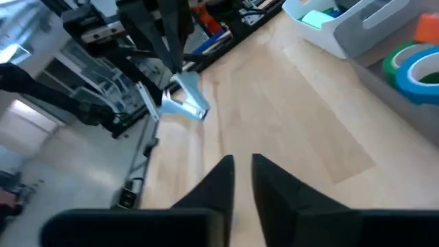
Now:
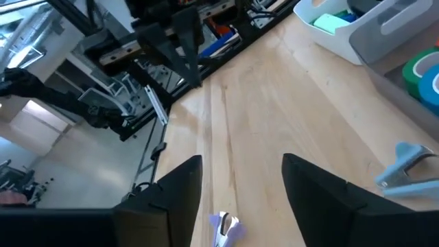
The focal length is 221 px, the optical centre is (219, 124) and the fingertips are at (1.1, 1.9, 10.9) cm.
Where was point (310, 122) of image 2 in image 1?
[299, 115]
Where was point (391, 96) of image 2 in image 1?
[372, 87]
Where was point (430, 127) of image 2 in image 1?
[408, 115]
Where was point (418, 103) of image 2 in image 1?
[397, 92]
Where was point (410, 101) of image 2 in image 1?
[390, 91]
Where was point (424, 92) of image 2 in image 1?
[402, 82]
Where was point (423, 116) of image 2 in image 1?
[401, 104]
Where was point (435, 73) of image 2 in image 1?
[411, 64]
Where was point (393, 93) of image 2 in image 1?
[374, 84]
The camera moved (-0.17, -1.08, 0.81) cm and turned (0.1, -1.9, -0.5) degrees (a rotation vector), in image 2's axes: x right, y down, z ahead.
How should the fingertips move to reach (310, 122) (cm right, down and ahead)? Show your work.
In image 1: (299, 115)
Lens distortion: small
Without the rotation = (299, 115) rotated by (-0.1, 1.9, 0.5) degrees = (307, 116)
Parallax in y = 116 - 122 = -6 px, too small to triangulate
Depth ≈ 34.0 cm
Right of the camera = (x - centre x) * depth / focal length = (310 - 219) * 34.0 / 221 = 14.0 cm
Down from the camera = (y - centre y) * depth / focal length = (122 - 124) * 34.0 / 221 = -0.3 cm
From the fingertips = (right, down, depth) - fingertips = (14.0, -0.3, 34.0) - (1.1, 1.9, 10.9) = (12.9, -2.2, 23.1) cm
Between the fingers? no
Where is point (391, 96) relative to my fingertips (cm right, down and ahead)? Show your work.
In image 1: (372, 87)
Lens distortion: small
Without the rotation = (372, 87) rotated by (-0.1, 1.9, 0.5) degrees = (383, 88)
Parallax in x = 383 - 391 = -8 px, too small to triangulate
Depth ≈ 25.7 cm
Right of the camera ≈ 20.2 cm
Down from the camera ≈ -3.3 cm
From the fingertips = (right, down, depth) - fingertips = (20.2, -3.3, 25.7) - (1.1, 1.9, 10.9) = (19.1, -5.2, 14.8) cm
Between the fingers? no
